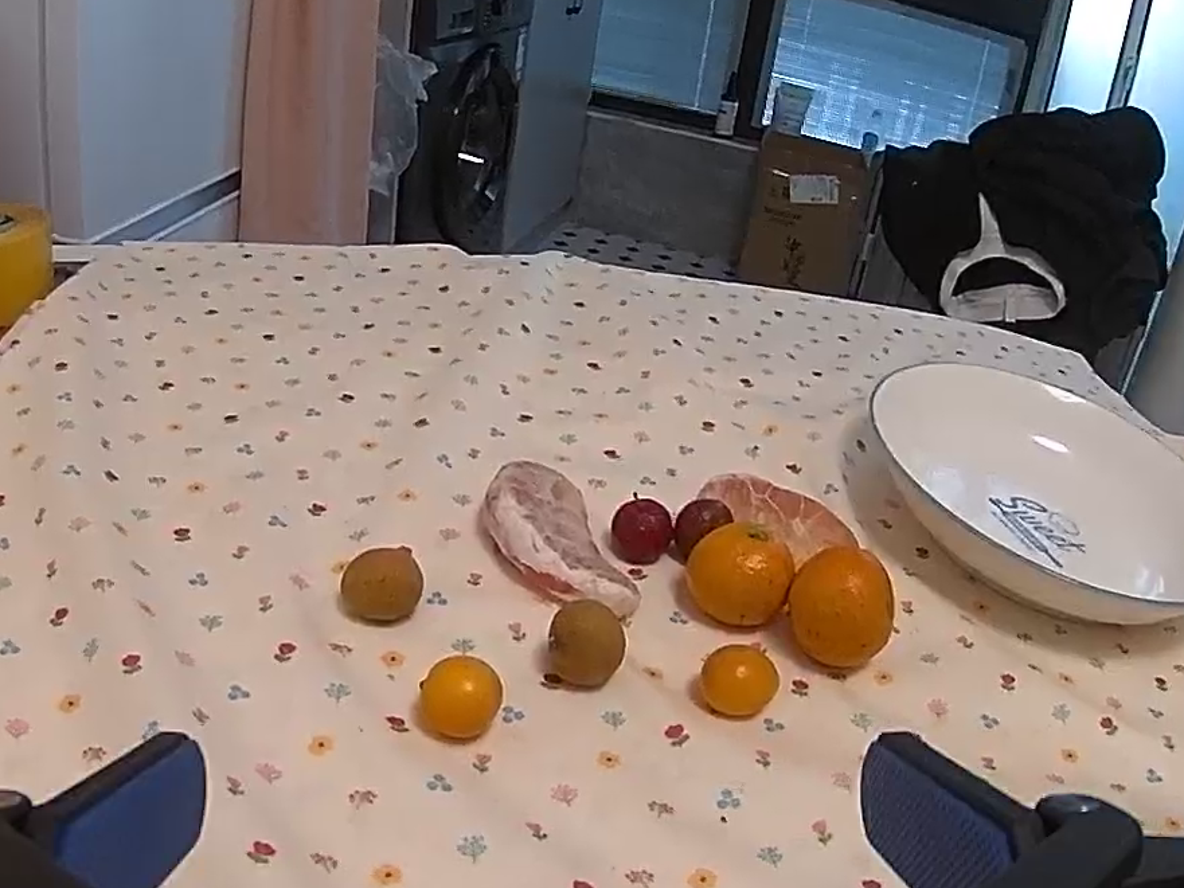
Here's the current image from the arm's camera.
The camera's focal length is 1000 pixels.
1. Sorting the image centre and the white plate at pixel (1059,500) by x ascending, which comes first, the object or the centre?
the centre
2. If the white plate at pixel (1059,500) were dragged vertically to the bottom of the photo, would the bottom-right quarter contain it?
yes
